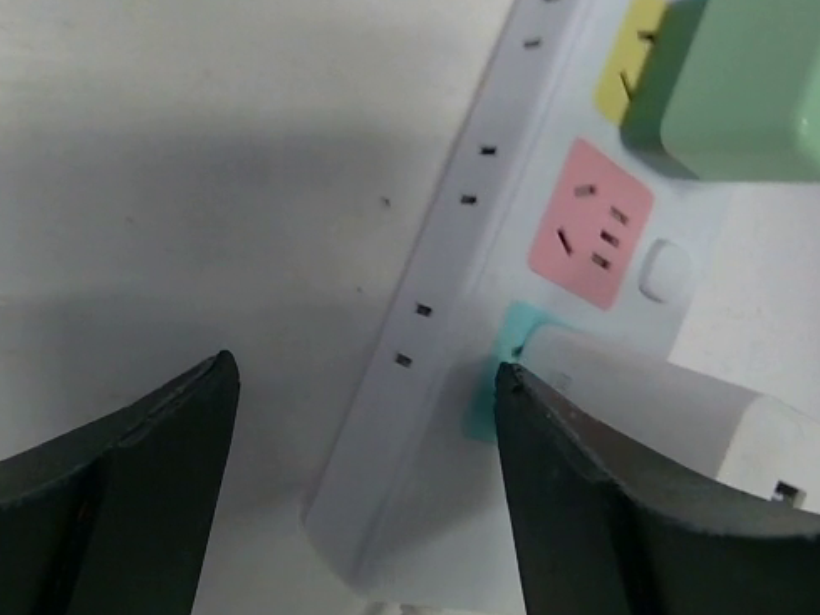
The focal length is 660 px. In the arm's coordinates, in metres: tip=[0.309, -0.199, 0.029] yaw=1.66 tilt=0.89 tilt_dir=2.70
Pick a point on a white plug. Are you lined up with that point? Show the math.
White plug: at (738, 436)
Spot straight below the gripper: (325, 357)
Error right in the picture ≈ 0.034 m
Error up in the picture ≈ 0.001 m
Picture right, in the arm's axes = (cos(yaw), sin(yaw)) = (cos(1.66), sin(1.66)) = (-0.089, 0.996)
Picture up, in the arm's axes = (-sin(yaw), cos(yaw)) = (-0.996, -0.089)
Move = error right × picture right + error up × picture up = 0.034 × (-0.089, 0.996) + 0.001 × (-0.996, -0.089) = (-0.004, 0.034) m
New position = tip + move = (0.309, -0.199) + (-0.004, 0.034) = (0.305, -0.165) m
Length of the move = √((-0.004)² + 0.034²) = 0.034 m
Lined up (within 0.02 m)? 0.034 ≥ 0.02, so no
